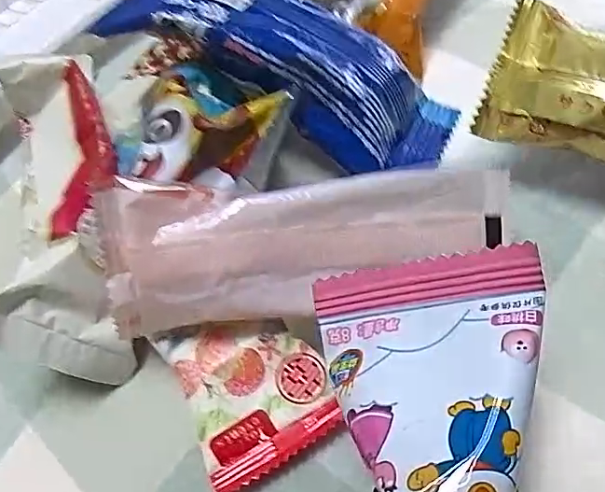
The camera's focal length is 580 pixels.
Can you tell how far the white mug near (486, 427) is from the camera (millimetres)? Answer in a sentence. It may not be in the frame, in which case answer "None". None
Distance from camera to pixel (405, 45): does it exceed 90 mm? Yes.
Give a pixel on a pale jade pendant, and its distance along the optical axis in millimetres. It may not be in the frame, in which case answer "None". None
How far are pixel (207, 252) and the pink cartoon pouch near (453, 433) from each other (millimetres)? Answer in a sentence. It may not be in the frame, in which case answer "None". In the real scene, pixel (207, 252) and the pink cartoon pouch near (453, 433) are separated by 77 mm, point to point.
